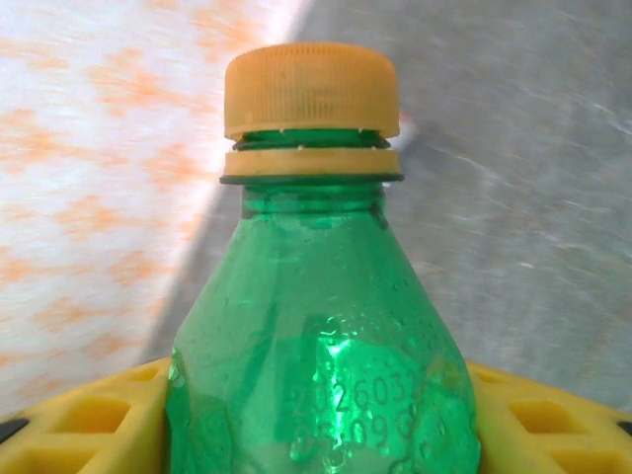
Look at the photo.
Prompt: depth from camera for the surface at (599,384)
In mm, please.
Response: 166 mm

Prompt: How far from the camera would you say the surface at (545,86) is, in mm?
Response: 185 mm

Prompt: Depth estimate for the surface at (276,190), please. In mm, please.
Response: 74 mm

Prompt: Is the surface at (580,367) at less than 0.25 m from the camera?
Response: yes

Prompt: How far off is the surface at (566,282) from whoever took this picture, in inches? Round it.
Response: 7 in

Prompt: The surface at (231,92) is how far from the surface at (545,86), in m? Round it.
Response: 0.17 m

